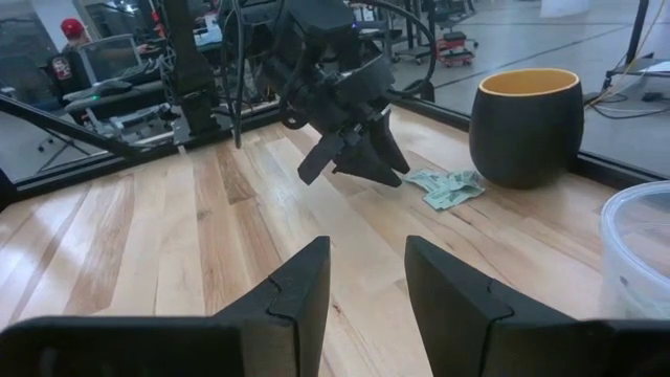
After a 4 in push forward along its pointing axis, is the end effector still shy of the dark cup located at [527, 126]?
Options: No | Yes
Yes

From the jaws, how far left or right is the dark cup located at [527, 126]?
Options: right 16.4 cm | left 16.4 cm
right 16.4 cm

